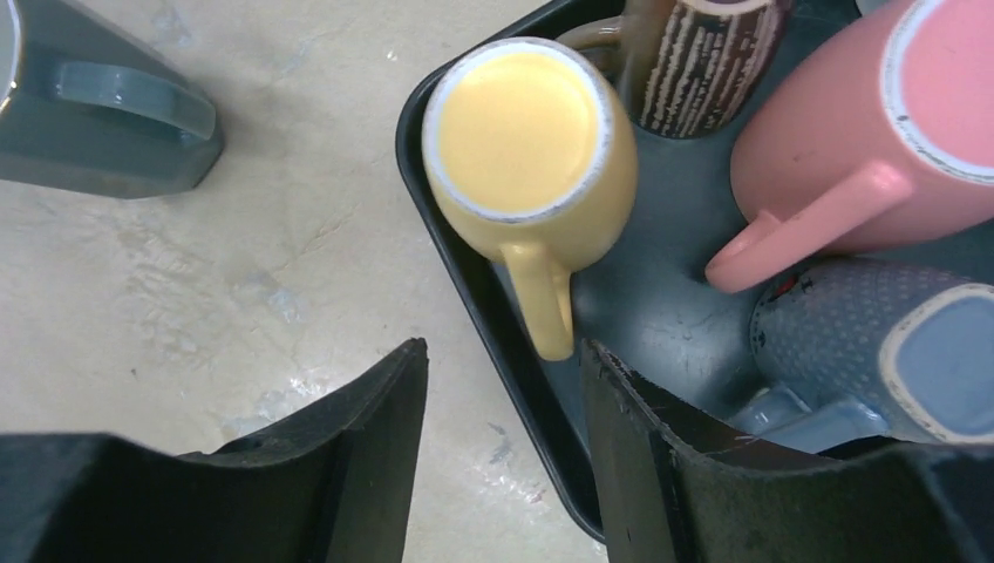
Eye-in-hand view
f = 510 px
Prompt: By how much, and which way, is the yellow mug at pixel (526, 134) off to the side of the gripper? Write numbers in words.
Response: Right by eight millimetres.

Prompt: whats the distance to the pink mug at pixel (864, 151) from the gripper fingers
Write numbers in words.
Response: One hundred twenty-two millimetres.

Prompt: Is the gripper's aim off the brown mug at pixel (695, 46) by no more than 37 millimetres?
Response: No.

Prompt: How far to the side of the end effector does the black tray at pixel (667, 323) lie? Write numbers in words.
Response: Right by seventy-eight millimetres.

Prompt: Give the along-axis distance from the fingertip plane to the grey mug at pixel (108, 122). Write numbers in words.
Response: One hundred seven millimetres.

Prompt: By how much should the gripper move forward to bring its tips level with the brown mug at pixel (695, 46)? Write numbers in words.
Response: Ninety-three millimetres.

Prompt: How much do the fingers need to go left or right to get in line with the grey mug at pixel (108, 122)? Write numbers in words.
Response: Left by one hundred sixty millimetres.

